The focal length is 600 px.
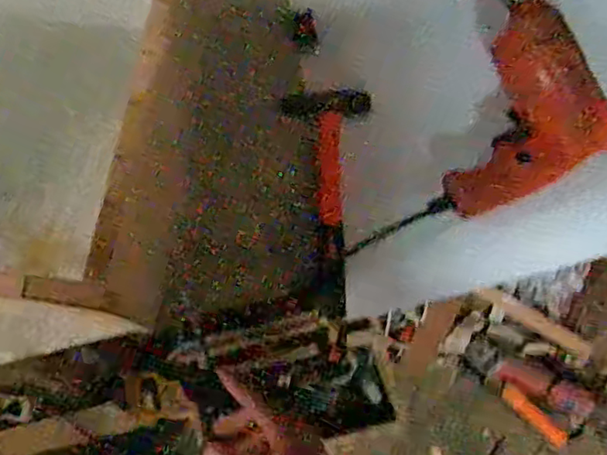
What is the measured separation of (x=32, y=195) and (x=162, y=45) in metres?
0.19

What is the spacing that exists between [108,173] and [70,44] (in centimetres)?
13.1

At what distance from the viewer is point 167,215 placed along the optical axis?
1.906 ft

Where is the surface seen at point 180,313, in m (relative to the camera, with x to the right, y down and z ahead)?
(-0.116, 0.081, 0.564)

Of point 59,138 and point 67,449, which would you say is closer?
point 67,449

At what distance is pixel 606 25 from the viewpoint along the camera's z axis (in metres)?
0.69

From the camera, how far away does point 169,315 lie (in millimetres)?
563

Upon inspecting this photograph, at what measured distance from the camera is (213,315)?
0.56 m

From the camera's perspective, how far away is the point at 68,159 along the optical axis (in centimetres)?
58.4

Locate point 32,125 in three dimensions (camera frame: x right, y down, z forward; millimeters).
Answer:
(-267, -100, 579)

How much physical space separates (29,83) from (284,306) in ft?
1.09

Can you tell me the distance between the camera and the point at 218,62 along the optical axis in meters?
0.60

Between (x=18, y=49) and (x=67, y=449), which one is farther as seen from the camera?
(x=18, y=49)

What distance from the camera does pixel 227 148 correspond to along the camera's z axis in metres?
0.59

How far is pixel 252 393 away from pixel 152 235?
17.6 cm

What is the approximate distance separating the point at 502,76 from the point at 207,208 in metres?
0.32

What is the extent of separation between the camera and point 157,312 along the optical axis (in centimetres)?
56.4

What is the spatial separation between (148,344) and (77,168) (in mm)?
186

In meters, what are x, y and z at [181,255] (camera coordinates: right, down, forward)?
(-0.118, 0.027, 0.575)

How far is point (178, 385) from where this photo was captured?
545mm
